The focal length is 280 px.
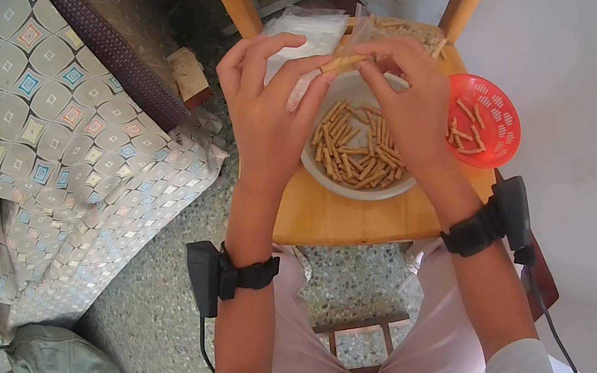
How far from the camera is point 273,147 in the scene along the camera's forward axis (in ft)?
0.756

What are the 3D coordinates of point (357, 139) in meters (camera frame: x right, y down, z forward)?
(0.092, -0.074, 0.424)

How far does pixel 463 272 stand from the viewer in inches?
9.25

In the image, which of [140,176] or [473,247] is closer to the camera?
[473,247]

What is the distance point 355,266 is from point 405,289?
0.565 ft

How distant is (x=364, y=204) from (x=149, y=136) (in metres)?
0.391

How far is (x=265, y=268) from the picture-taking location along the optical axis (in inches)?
10.67

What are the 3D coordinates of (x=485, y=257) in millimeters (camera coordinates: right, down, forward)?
(180, 68, 216)

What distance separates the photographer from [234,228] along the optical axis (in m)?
0.266

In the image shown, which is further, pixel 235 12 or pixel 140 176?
pixel 140 176

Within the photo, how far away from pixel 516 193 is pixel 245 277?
27.5 centimetres

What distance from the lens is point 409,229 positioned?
390mm

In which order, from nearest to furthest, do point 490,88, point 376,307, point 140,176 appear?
point 490,88
point 140,176
point 376,307

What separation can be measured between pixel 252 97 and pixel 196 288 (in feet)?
0.581

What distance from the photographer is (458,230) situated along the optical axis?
9.12 inches

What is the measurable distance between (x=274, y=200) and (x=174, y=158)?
0.464m

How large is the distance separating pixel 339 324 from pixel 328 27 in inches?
32.09

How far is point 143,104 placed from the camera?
394mm

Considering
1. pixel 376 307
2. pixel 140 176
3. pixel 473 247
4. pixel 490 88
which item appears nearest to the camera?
pixel 473 247

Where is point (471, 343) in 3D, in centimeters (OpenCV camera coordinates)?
(22.0, 20.6, 26.3)

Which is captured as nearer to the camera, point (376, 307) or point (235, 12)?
point (235, 12)

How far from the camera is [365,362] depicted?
73.8 cm

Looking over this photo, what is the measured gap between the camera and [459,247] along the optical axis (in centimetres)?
23.5
